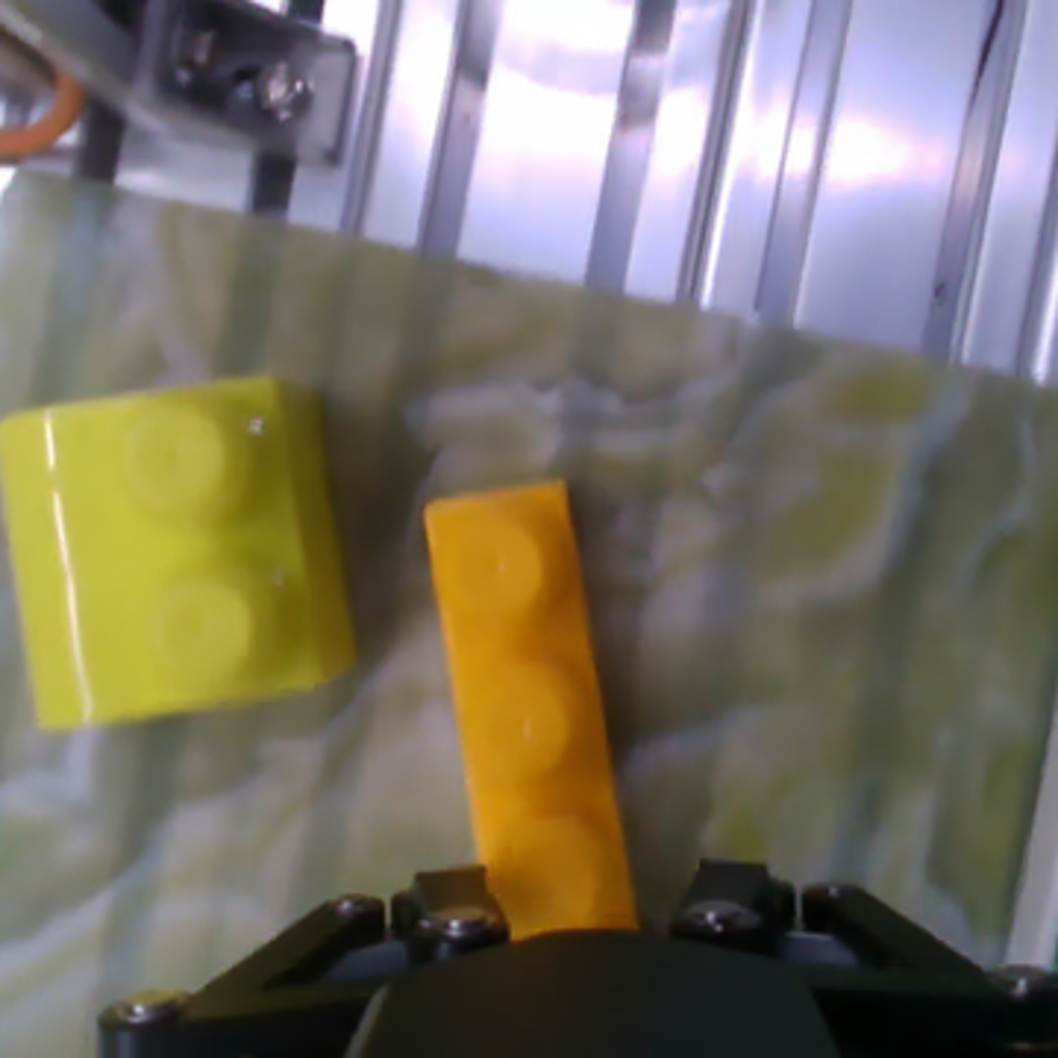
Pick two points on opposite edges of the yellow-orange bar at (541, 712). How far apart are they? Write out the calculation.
Actual size ≈ 3.1 cm
Edge pixels: (460, 726), (602, 703)
Size in the image = sqrt((602 - 460)^2 + (726 - 703)^2) = 144 px
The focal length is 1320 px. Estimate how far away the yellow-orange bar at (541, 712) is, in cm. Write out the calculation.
Distance from the camera = focal length * actual size / size in the image = 1320 * 3.1 / 144 = 28.4 cm
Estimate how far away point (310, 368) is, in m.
0.305
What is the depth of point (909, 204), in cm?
30.9
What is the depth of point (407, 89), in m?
0.307
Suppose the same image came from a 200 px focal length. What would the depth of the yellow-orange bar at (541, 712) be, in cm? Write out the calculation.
Distance from the camera = focal length * actual size / size in the image = 200 * 3.1 / 144 = 4.3 cm
